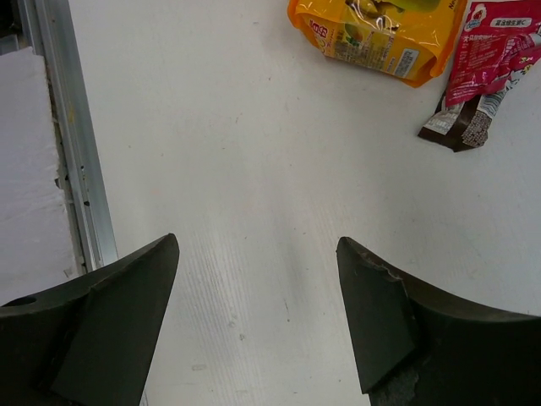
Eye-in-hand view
how far ahead along the gripper direction is the yellow snack packet

The yellow snack packet: 7.9 inches.

Relative to the hand, does the yellow snack packet fall on the left or right?

Going by the photo, right.

